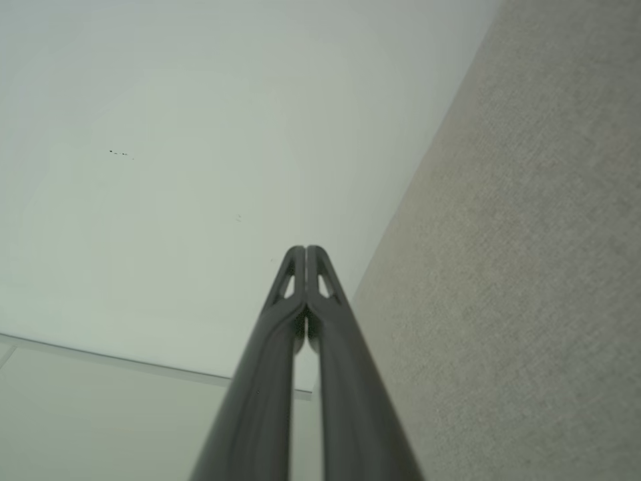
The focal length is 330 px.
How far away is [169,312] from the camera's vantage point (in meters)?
0.922

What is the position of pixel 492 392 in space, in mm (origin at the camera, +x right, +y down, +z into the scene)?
(109, 96, 211)

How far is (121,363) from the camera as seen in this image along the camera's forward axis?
110.6 centimetres

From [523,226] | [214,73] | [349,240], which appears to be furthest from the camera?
[349,240]

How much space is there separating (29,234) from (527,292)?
1043 mm

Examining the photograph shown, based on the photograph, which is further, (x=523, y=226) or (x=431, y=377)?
(x=431, y=377)

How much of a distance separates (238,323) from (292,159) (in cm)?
53.8

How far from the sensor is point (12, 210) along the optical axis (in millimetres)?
738

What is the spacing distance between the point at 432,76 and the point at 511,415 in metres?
0.494

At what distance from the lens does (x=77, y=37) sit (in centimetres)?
50.7

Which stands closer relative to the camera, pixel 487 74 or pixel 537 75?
pixel 537 75

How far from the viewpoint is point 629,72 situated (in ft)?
0.542

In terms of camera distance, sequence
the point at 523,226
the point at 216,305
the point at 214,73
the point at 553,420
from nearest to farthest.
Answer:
the point at 553,420 → the point at 523,226 → the point at 214,73 → the point at 216,305

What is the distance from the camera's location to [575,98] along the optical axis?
0.197 metres

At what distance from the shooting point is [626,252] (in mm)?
152

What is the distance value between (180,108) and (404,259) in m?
0.471

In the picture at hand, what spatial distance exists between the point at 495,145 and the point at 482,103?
0.062 m

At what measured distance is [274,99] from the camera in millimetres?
552

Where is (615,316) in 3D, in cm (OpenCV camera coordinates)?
(13.5, 3.5, 15.1)

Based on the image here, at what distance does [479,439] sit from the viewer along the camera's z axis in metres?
0.214

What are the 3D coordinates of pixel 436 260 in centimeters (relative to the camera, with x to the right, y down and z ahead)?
(10.8, 1.8, 31.2)

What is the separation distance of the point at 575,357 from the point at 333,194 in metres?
0.525

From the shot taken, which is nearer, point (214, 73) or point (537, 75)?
point (537, 75)
